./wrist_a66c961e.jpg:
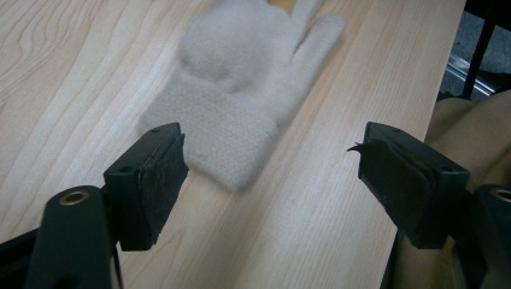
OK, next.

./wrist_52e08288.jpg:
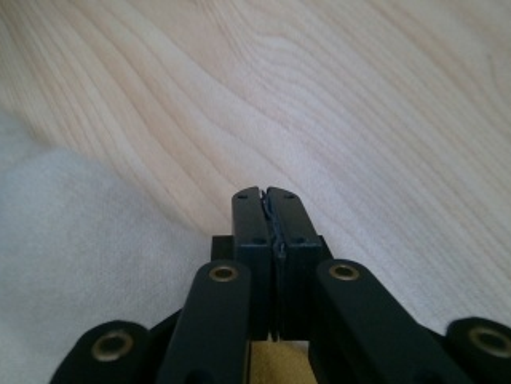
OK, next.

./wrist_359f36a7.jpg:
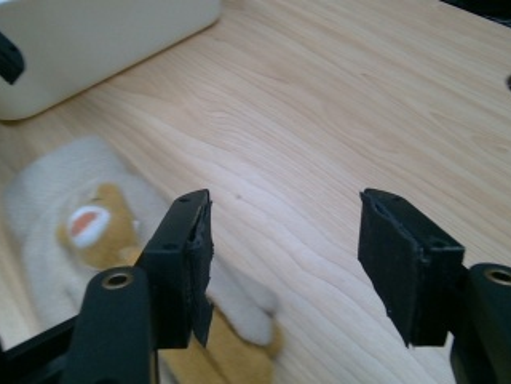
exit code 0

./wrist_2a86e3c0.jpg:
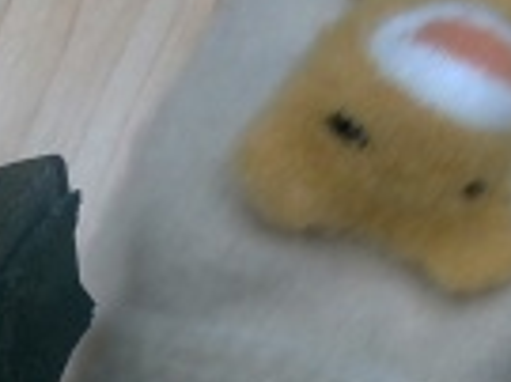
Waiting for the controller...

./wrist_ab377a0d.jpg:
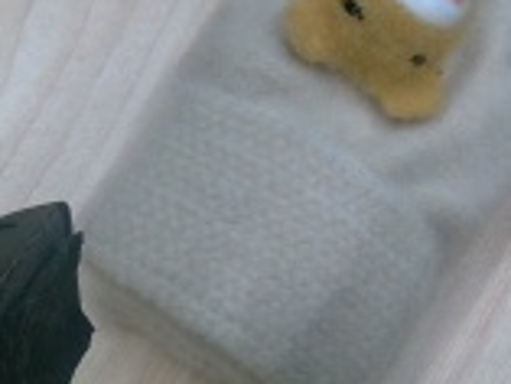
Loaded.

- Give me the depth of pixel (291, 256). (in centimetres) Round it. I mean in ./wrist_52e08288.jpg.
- About 8 centimeters.
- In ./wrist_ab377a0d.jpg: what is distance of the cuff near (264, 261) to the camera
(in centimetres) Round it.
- 14 centimeters, roughly.
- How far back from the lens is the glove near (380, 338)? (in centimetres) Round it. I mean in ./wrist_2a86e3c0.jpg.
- Roughly 10 centimeters.
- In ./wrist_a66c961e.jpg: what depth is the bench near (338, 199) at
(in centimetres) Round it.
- It's about 17 centimeters away.
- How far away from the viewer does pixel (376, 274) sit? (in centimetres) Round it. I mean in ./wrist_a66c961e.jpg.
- It's roughly 16 centimeters from the lens.
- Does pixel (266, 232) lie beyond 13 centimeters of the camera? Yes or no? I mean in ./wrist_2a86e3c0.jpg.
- No
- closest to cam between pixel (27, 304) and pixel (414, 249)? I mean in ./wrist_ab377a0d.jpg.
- That would be pixel (27, 304).
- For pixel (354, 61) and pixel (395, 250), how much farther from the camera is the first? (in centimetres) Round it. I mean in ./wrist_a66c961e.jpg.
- Close to 3 centimeters.
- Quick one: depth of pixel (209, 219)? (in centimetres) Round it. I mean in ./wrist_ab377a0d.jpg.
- Its depth is about 15 centimeters.
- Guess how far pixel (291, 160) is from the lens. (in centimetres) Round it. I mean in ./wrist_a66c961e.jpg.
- I'd say 17 centimeters.
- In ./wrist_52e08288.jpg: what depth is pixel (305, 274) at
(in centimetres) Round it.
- The depth is 8 centimeters.
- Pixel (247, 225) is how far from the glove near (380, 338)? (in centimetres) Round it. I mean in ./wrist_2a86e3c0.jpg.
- I'd say 2 centimeters.
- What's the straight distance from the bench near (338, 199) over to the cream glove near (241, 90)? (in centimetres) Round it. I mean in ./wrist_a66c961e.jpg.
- Roughly 9 centimeters.
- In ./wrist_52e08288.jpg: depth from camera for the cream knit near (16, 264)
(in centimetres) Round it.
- I'd estimate 10 centimeters.
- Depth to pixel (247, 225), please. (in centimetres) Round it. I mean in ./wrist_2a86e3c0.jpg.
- 10 centimeters from the camera.
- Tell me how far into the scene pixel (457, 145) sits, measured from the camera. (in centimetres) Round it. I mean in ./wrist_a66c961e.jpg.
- Pixel (457, 145) sits about 22 centimeters away.
